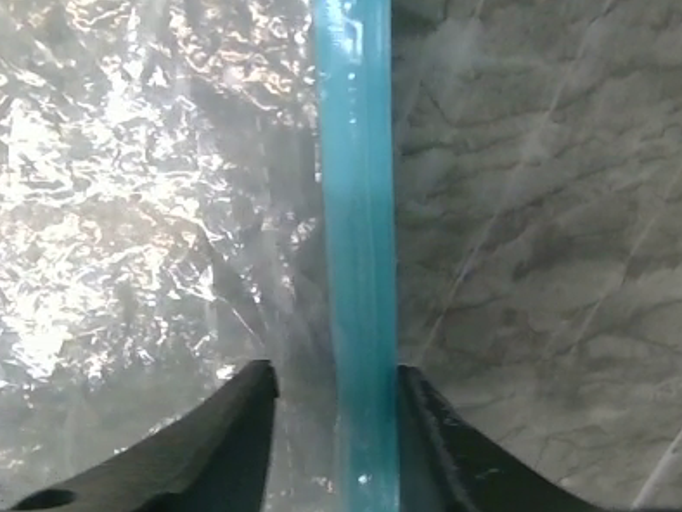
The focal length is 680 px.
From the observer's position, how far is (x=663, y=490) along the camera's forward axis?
185 mm

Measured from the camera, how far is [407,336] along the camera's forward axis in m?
0.165

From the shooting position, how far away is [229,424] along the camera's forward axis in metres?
0.104

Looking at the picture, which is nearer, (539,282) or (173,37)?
(173,37)

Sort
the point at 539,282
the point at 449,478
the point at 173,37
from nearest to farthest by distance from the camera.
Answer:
1. the point at 449,478
2. the point at 173,37
3. the point at 539,282

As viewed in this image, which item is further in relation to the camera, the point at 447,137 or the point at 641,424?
the point at 641,424

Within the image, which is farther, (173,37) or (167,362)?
(167,362)

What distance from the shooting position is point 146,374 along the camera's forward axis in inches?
6.55

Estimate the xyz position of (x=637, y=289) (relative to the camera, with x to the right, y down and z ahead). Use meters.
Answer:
(0.073, 0.008, 0.163)

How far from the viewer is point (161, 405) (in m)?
0.170

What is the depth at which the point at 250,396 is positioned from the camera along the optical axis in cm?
11.9

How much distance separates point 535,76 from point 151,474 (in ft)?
0.362

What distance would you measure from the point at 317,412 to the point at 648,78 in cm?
10.9

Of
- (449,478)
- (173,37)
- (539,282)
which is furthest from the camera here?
(539,282)

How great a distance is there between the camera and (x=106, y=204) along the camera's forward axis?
0.496 feet

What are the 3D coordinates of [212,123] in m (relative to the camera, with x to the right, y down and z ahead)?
(-0.027, -0.028, 0.145)

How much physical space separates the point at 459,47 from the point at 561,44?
0.022 m

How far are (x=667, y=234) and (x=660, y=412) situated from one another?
0.051 meters

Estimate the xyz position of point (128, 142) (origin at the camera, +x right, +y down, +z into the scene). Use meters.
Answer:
(-0.045, -0.024, 0.147)

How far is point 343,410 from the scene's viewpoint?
170mm

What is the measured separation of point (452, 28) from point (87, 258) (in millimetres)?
94

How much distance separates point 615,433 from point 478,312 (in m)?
0.055

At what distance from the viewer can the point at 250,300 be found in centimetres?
16.0
